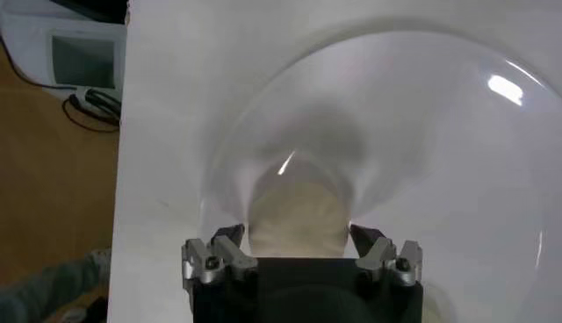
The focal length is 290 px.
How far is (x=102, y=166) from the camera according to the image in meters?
1.035

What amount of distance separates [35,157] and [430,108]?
4.268 ft

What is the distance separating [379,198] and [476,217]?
81 millimetres

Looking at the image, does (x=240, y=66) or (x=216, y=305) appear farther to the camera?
(x=240, y=66)

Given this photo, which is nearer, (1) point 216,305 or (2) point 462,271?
(1) point 216,305

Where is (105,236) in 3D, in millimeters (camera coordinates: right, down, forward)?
(-648, 260, 1049)

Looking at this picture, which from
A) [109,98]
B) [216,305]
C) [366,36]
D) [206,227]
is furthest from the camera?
[109,98]

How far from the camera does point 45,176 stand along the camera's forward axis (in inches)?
41.18

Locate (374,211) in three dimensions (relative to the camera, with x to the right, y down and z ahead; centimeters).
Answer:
(7.5, 3.9, 24.3)

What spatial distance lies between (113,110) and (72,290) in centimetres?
53.3

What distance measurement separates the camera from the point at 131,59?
0.250 metres

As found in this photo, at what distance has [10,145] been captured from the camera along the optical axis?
104.5cm

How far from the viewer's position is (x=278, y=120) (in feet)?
0.770

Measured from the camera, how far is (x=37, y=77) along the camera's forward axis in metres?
0.784

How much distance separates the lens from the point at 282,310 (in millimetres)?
129

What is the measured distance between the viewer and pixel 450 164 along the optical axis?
0.237m

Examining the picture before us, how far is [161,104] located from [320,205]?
0.160m
